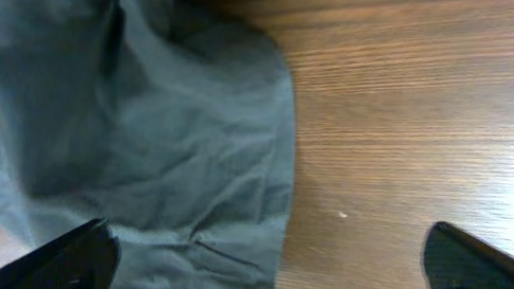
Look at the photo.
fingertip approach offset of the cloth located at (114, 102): 4 in.
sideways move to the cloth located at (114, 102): Left by 4 in.
